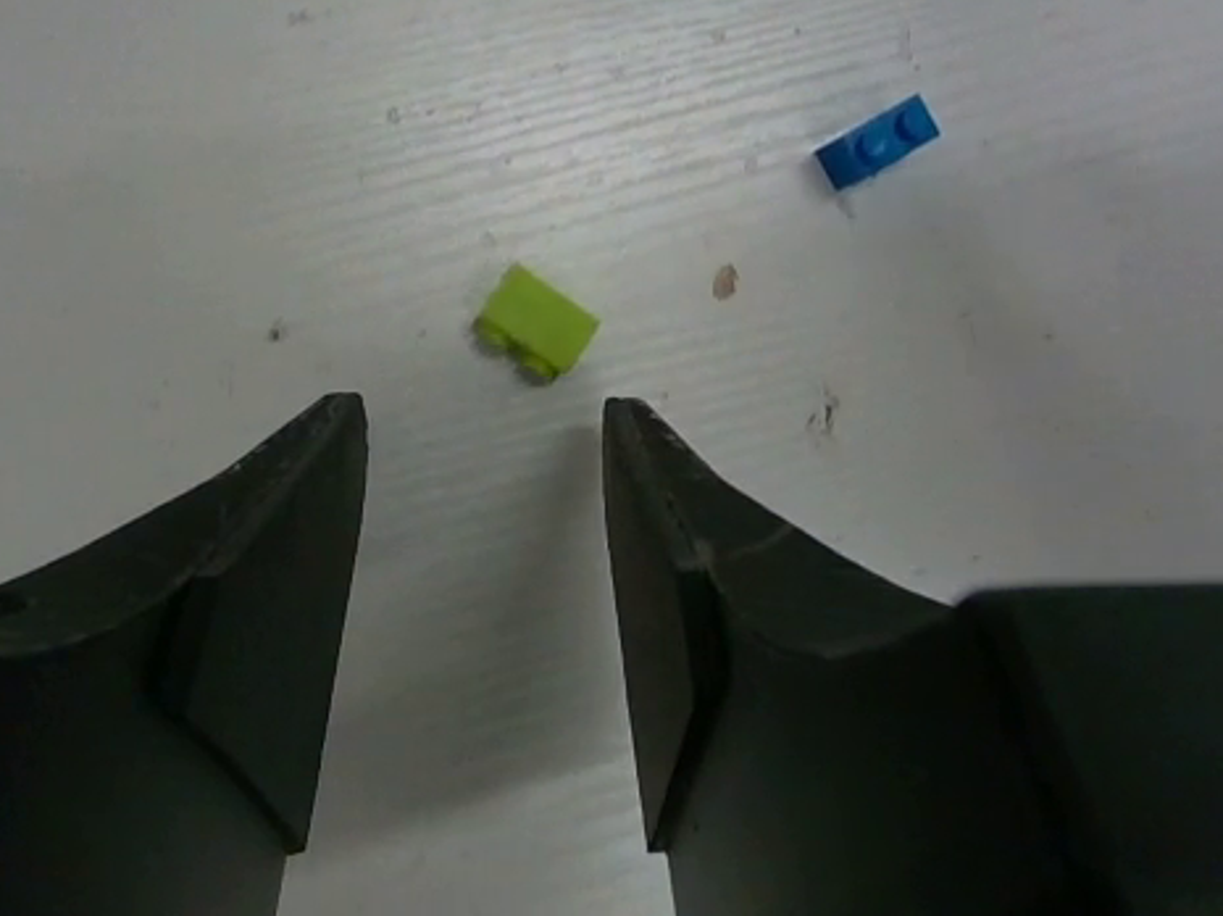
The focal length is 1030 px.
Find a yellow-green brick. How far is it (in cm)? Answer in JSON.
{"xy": [527, 319], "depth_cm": 15.3}
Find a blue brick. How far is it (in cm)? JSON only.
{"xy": [890, 135], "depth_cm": 16.3}
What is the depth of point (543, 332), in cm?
15.4
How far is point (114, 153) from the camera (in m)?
0.15
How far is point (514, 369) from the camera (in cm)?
15.9
